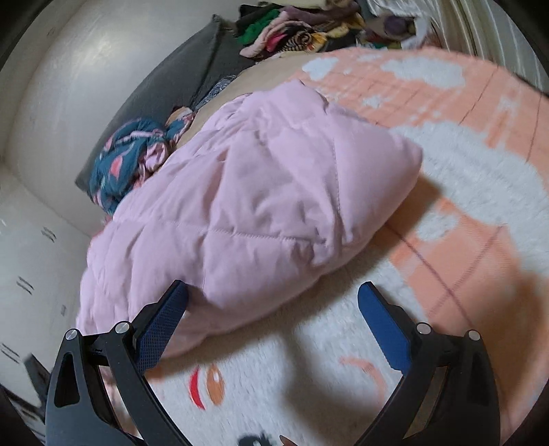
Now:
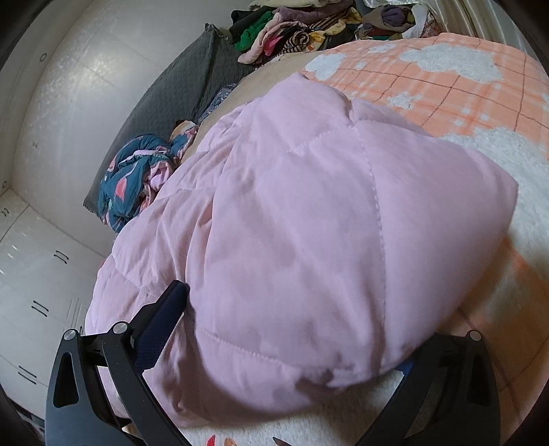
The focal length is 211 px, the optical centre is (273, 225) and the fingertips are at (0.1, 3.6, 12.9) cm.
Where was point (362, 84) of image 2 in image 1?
[346, 87]
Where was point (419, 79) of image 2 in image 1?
[392, 85]
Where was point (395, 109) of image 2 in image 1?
[366, 107]
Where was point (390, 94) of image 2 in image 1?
[366, 96]
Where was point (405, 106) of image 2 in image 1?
[374, 105]
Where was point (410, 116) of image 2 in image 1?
[378, 113]
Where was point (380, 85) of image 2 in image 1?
[359, 89]
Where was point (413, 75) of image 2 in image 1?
[389, 81]
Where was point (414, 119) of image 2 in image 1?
[380, 115]
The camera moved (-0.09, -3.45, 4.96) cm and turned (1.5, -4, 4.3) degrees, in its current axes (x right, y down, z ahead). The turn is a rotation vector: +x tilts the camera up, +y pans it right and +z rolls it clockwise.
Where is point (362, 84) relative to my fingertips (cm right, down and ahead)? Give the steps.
In image 1: (346, 87)
Lens distortion: too large to triangulate
Estimated depth: about 21.5 cm
Right of the camera: about 11.8 cm
Down from the camera: about -18.6 cm
Offset = (right, down, depth) - fingertips = (11.8, -18.6, 21.5) - (0.1, 3.6, 12.9) = (11.7, -22.2, 8.6) cm
Would closing now pinch that exact spot? no
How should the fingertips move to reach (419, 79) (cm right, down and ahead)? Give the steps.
In image 1: (392, 85)
Lens distortion: too large to triangulate
Estimated depth: about 14.7 cm
Right of the camera: about 16.1 cm
Down from the camera: about -16.1 cm
Offset = (right, down, depth) - fingertips = (16.1, -16.1, 14.7) - (0.1, 3.6, 12.9) = (16.0, -19.7, 1.8) cm
Would closing now pinch that exact spot? no
